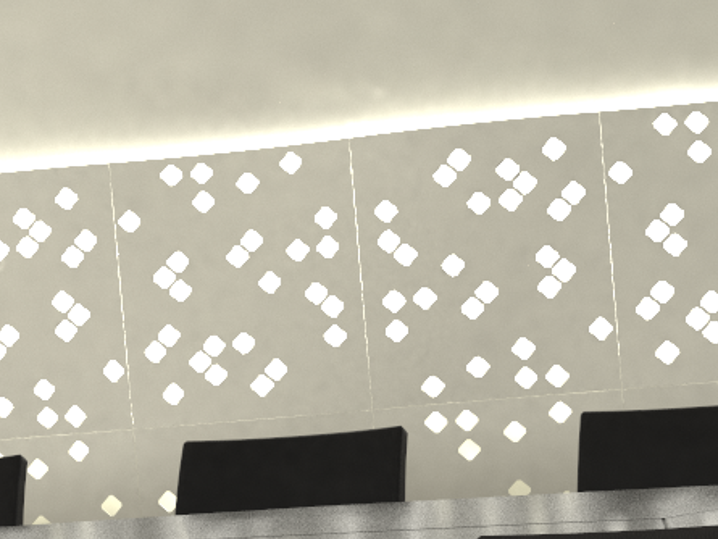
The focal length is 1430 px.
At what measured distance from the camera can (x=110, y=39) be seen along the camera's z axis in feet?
12.0

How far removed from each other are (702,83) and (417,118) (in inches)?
27.0

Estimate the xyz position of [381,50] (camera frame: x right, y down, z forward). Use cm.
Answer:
(6, -53, 353)

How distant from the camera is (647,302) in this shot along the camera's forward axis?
3.39 m

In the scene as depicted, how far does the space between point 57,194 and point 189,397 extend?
595 millimetres

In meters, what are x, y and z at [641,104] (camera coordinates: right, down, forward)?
(0.67, -0.39, 3.42)

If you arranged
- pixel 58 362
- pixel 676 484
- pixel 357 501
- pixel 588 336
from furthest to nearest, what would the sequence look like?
1. pixel 58 362
2. pixel 588 336
3. pixel 357 501
4. pixel 676 484

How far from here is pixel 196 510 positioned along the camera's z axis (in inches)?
97.3

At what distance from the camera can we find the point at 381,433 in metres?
2.42

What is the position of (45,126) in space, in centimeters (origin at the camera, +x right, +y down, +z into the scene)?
(-78, -35, 367)

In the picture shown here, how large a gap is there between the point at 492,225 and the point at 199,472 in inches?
45.8

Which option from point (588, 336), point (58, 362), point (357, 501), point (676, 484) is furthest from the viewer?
point (58, 362)

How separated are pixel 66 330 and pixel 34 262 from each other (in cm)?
19

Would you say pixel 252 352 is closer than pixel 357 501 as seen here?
No

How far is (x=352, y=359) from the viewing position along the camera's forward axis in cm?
343

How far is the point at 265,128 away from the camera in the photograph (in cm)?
357

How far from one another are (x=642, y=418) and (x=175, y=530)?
2.60ft

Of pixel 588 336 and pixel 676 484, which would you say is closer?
pixel 676 484

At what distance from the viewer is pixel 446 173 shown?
3492mm

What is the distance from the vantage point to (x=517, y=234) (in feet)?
11.1

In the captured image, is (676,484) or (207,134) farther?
(207,134)

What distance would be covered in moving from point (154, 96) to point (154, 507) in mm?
1016

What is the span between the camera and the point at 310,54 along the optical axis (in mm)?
3565
